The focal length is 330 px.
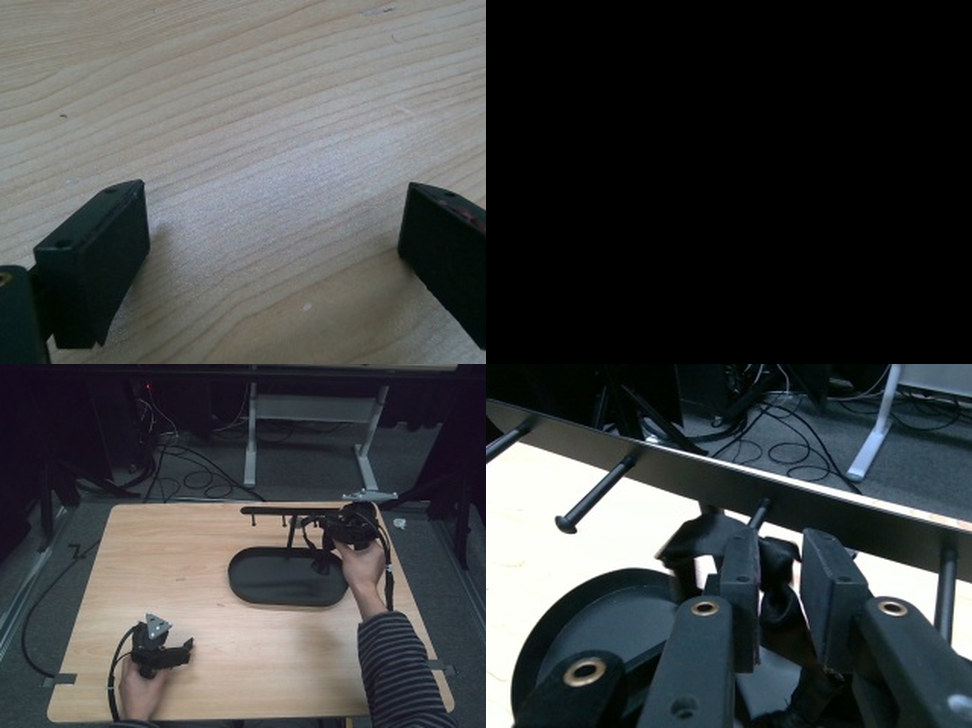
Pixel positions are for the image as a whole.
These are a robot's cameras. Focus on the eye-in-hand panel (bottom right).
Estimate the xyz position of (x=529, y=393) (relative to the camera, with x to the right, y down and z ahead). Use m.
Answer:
(-0.686, -0.528, 1.185)

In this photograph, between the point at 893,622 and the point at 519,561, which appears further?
the point at 519,561

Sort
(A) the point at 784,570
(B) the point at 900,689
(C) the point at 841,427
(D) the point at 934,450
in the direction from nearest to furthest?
(B) the point at 900,689 → (A) the point at 784,570 → (D) the point at 934,450 → (C) the point at 841,427

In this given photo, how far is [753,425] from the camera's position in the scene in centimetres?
164.1

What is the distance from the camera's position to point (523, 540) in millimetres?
397

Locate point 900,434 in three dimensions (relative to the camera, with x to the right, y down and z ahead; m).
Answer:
(0.802, -0.519, 1.473)

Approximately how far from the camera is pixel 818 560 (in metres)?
0.085

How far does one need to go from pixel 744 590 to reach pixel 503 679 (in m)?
0.307

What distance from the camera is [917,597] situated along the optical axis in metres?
0.288

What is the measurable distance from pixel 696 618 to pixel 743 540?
3.5 cm

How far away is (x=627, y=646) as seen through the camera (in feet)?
0.959

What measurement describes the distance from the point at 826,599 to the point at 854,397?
1.899 metres

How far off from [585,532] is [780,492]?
329mm

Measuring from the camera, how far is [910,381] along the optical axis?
1262 mm

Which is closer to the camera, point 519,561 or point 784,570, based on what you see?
point 784,570

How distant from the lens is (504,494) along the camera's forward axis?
1.494ft

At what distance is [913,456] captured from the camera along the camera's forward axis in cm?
136.8
